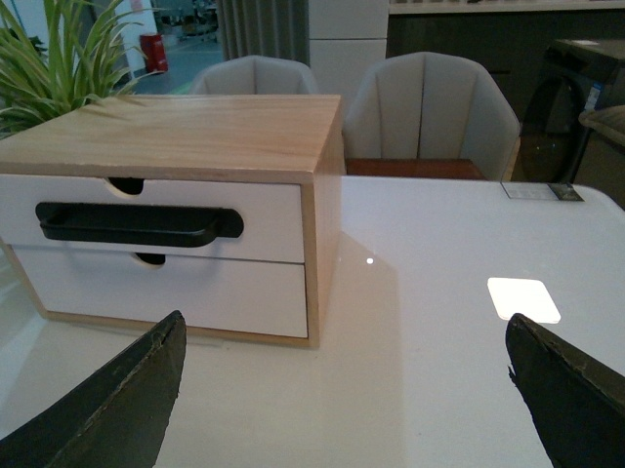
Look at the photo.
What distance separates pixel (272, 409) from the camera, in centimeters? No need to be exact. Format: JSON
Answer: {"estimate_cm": 38}
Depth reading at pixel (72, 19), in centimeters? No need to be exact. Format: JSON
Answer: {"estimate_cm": 58}
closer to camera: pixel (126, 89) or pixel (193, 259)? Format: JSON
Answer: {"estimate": "pixel (193, 259)"}
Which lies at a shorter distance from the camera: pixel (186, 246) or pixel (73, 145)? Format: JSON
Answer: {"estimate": "pixel (186, 246)"}
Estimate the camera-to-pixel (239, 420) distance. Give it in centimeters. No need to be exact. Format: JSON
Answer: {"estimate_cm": 37}
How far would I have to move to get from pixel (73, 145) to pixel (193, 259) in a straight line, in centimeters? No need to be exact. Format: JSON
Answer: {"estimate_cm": 17}
